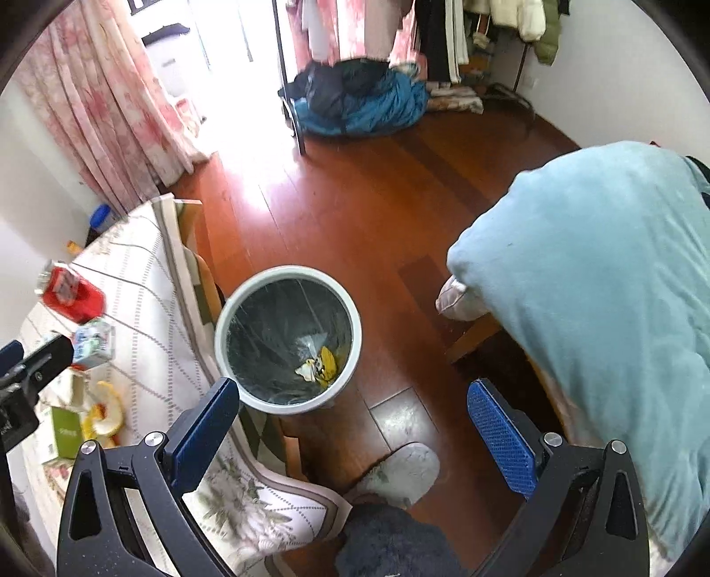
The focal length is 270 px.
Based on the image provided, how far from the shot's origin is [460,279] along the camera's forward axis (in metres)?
0.304

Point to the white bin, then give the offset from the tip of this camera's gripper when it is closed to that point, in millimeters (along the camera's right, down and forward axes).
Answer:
(350,319), offset (-5, -8, 304)

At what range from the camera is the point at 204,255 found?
84.3 centimetres

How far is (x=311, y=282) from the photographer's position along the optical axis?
477 millimetres

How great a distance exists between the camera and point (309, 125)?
954 mm

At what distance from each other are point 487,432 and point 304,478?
45.7 cm

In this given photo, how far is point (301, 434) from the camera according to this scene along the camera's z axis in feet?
1.982

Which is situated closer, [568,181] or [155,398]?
[568,181]

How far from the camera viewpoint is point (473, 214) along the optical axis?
33.58 inches

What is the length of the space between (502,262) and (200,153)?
1.396 meters

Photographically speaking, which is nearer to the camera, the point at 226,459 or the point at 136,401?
the point at 136,401

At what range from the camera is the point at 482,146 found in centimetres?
102.4

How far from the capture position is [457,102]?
3.711 feet

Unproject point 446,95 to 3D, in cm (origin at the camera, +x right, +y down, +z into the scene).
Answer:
(50.7, -112.5, 111.7)

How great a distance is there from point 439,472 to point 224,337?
0.563m

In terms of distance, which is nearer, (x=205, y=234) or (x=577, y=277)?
(x=577, y=277)

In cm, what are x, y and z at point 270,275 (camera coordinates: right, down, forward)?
(-14.8, -4.6, 46.9)

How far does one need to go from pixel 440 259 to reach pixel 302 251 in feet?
1.367
